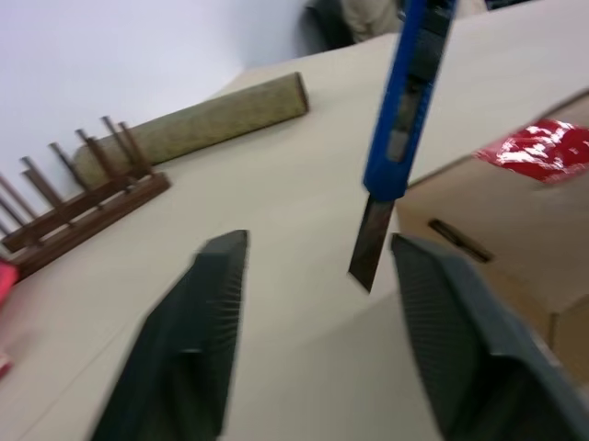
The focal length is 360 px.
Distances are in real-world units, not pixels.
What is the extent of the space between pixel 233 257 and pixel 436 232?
0.100 metres

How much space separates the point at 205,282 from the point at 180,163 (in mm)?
477

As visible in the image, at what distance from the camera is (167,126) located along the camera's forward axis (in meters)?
0.522

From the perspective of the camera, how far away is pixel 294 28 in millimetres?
925

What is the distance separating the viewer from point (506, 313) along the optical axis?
65mm

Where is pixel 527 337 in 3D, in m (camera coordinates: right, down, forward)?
(0.042, 0.021, 0.064)

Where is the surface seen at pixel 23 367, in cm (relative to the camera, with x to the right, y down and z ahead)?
(-18.7, 10.1, 24.7)

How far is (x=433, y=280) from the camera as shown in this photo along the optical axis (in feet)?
0.248

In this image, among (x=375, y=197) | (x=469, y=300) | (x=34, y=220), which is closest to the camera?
(x=469, y=300)

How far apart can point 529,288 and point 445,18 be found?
0.082 metres

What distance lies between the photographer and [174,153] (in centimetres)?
53.5

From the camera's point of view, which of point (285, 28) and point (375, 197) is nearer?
point (375, 197)

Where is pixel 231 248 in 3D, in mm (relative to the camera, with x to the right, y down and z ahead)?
(-14, 6, 83)

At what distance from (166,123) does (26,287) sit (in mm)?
279

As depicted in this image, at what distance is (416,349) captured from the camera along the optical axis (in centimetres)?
8.6

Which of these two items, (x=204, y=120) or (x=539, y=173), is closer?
(x=539, y=173)

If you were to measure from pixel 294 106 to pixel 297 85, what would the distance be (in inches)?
1.03

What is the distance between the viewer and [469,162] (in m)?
0.182

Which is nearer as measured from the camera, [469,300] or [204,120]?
[469,300]

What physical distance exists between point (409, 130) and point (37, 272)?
0.411 m

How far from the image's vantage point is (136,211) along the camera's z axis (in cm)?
42.4

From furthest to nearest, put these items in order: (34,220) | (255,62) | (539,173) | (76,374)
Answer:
(255,62)
(34,220)
(76,374)
(539,173)

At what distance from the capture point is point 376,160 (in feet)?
0.337
